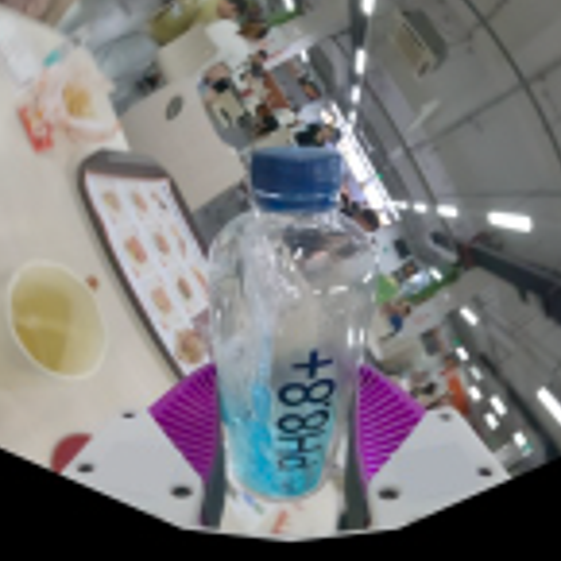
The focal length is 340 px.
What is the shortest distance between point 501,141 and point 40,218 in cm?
484.4

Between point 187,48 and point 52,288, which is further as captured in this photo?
point 187,48

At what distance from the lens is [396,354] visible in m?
6.440

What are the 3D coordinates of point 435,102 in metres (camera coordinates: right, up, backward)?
(1.681, 1.876, -3.000)

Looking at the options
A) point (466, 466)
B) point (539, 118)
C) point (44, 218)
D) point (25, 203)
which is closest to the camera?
point (466, 466)

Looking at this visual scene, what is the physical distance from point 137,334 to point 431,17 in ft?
15.754

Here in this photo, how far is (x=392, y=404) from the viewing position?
0.104m

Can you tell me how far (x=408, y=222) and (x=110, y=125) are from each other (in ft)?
25.499

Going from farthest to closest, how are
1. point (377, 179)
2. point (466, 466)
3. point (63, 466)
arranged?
point (377, 179) > point (63, 466) > point (466, 466)

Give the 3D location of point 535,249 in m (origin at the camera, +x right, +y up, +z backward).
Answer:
(3.995, 0.335, -4.166)

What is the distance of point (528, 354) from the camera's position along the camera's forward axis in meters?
5.415

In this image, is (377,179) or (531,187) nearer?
(531,187)

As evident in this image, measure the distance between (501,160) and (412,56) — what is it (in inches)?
75.61

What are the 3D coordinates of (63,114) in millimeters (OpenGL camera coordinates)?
(-319, 226, -368)

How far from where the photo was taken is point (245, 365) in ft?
0.341

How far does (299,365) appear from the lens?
0.328ft

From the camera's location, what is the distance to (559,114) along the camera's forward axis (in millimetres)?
2167

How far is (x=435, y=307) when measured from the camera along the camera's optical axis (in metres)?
6.527

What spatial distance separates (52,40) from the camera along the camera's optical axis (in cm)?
40.1

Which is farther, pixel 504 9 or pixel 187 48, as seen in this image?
pixel 504 9

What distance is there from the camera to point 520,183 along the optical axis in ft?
11.849

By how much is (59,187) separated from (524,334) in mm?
7287

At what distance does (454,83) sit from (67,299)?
508.5 cm
